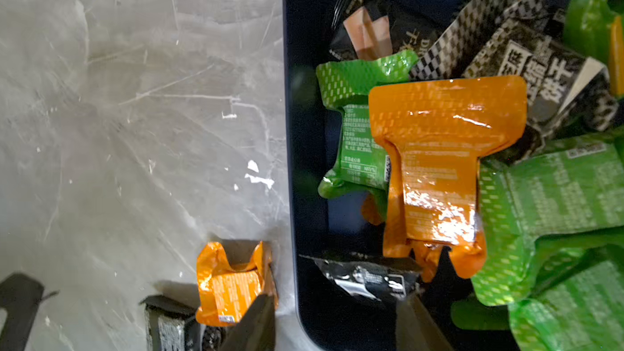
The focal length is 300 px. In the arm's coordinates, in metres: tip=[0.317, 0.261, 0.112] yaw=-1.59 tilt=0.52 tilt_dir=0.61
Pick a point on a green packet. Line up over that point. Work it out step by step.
Green packet: pixel (358, 172)
Going straight down, the gripper lands at: (377, 223)
Error right in the picture ~ -0.010 m
Error up in the picture ~ 0.029 m
Picture right, in the arm's axes = (cos(yaw), sin(yaw)) = (cos(-1.59), sin(-1.59)) = (-0.019, -1.000)
Picture up, in the arm's axes = (-sin(yaw), cos(yaw)) = (1.000, -0.019)
Move = error right * picture right + error up * picture up = -0.010 * (-0.019, -1.000) + 0.029 * (1.000, -0.019) = (0.029, 0.009) m
Target = tip + move = (0.317, 0.261) + (0.029, 0.009) = (0.346, 0.270) m
Length of the move = sqrt(0.029**2 + 0.009**2) = 0.030 m
Lined up before the move (within 0.02 m)? 0.030 >= 0.02, so no
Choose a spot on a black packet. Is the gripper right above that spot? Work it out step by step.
Black packet: pixel (379, 279)
Going straight down, the gripper lands at: (377, 223)
Error right in the picture ~ 0.008 m
Error up in the picture ~ -0.011 m
Picture right, in the arm's axes = (cos(yaw), sin(yaw)) = (cos(-1.59), sin(-1.59)) = (-0.019, -1.000)
Picture up, in the arm's axes = (-sin(yaw), cos(yaw)) = (1.000, -0.019)
Move = error right * picture right + error up * picture up = 0.008 * (-0.019, -1.000) + (-0.011) * (1.000, -0.019) = (-0.011, -0.008) m
Target = tip + move = (0.317, 0.261) + (-0.011, -0.008) = (0.306, 0.253) m
Length of the move = sqrt((-0.011)**2 + (-0.008)**2) = 0.014 m
Lined up (within 0.02 m)? 0.014 < 0.02, so yes
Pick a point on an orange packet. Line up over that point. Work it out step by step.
Orange packet: pixel (230, 285)
Going straight down, the gripper lands at: (377, 223)
Error right in the picture ~ -0.104 m
Error up in the picture ~ -0.053 m
Picture right, in the arm's axes = (cos(yaw), sin(yaw)) = (cos(-1.59), sin(-1.59)) = (-0.019, -1.000)
Picture up, in the arm's axes = (-sin(yaw), cos(yaw)) = (1.000, -0.019)
Move = error right * picture right + error up * picture up = -0.104 * (-0.019, -1.000) + (-0.053) * (1.000, -0.019) = (-0.051, 0.105) m
Target = tip + move = (0.317, 0.261) + (-0.051, 0.105) = (0.266, 0.366) m
Length of the move = sqrt((-0.051)**2 + 0.105**2) = 0.117 m
Lined up before the move (within 0.02 m)? 0.117 >= 0.02, so no
